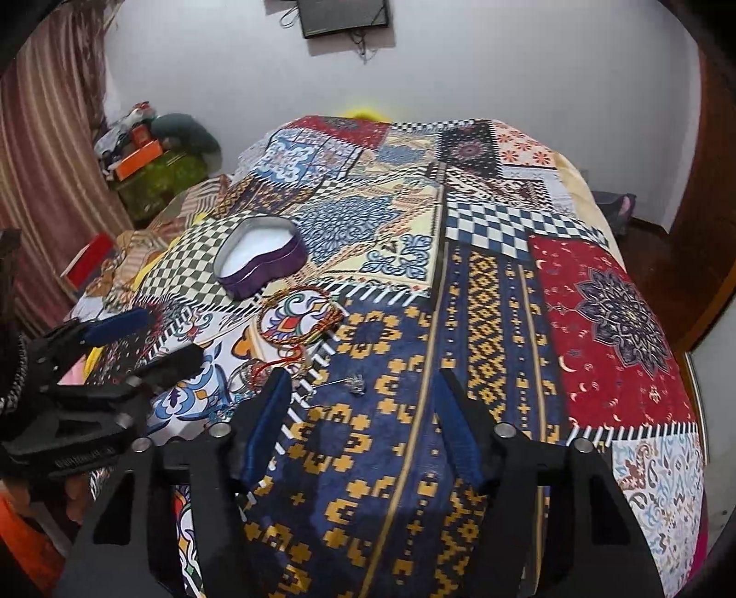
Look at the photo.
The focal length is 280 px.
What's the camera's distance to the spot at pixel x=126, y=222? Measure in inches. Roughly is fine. About 52 inches from the camera.
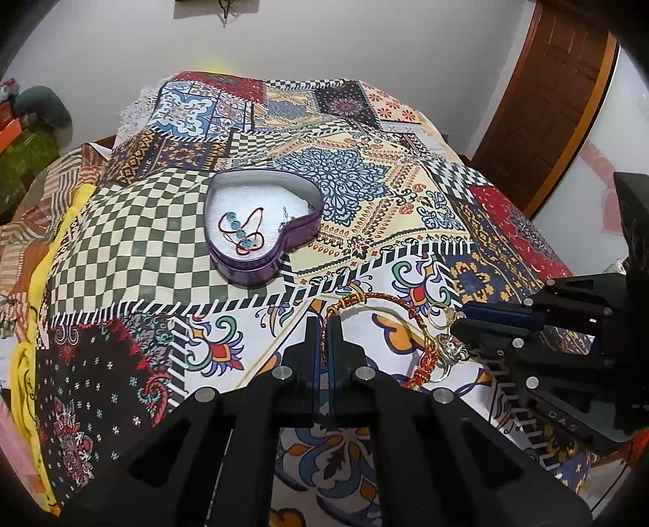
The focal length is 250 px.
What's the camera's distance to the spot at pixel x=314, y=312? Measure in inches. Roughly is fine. About 7 inches from the camera.
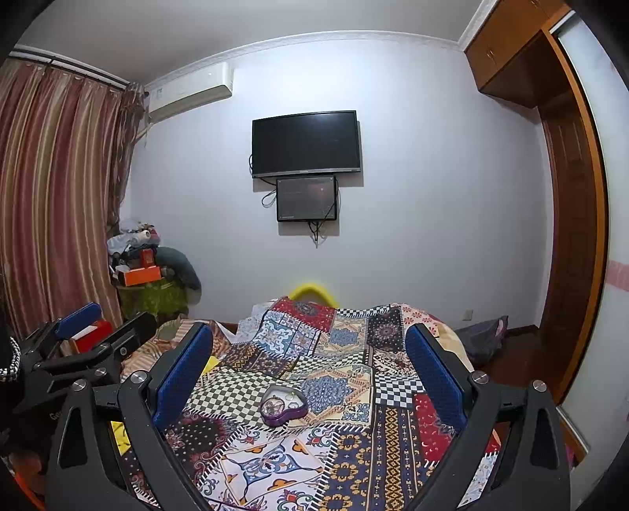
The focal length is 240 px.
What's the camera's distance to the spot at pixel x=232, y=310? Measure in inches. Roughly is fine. About 73 inches from the camera.
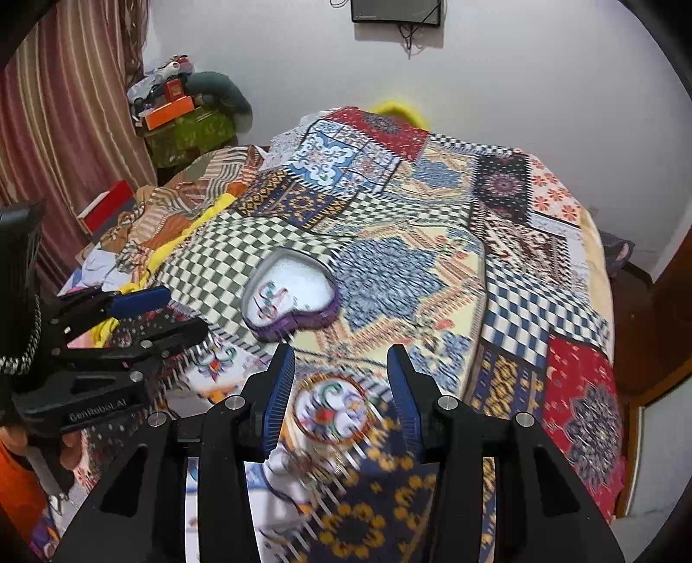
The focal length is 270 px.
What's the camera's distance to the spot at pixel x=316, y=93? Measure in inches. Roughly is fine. About 46 inches from the camera.
